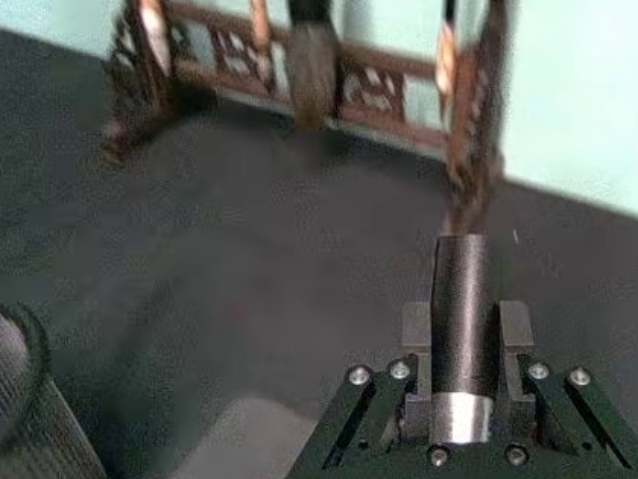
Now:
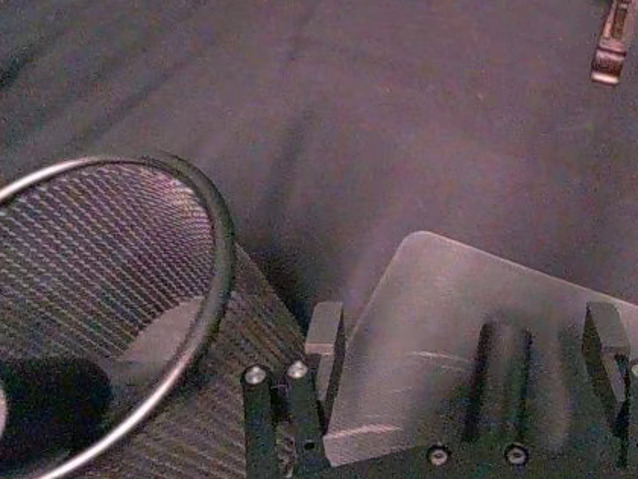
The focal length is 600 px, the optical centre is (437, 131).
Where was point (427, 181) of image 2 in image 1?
[271, 349]
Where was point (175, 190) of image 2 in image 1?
[7, 334]
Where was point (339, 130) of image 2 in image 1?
[202, 297]
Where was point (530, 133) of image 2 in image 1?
[371, 311]
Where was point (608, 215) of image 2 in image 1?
hidden
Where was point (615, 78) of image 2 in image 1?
hidden
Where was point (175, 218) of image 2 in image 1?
[10, 361]
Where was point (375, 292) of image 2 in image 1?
[198, 453]
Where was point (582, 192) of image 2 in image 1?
hidden
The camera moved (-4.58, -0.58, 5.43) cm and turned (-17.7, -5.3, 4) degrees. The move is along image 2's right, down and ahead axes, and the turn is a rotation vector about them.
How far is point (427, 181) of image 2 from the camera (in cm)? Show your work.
In image 1: (271, 349)
Lens distortion: small
Without the rotation = (271, 349) rotated by (17.7, 5.3, -4) degrees = (346, 161)
Parallax in x = 346 − 427 = -81 px
Pixels from centre = 346 − 437 = -91 px
Depth = (focal length × move right − pixels from centre × move ahead) / parallax = (600 × (-4.58) − (-91) × 5.43) / (-81) = (-2748 − (-494.13)) / (-81) = -2253.87 / (-81) = 27.8 cm
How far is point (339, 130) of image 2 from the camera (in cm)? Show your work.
In image 1: (202, 297)
Lens distortion: small
Without the rotation = (202, 297) rotated by (17.7, 5.3, -4) degrees = (277, 118)
Parallax in x = 277 − 339 = -62 px
Pixels from centre = 277 − 437 = -160 px
Depth = (focal length × move right − pixels from centre × move ahead) / parallax = (600 × (-4.58) − (-160) × 5.43) / (-62) = (-2748 − (-868.8)) / (-62) = -1879.2 / (-62) = 30.3 cm
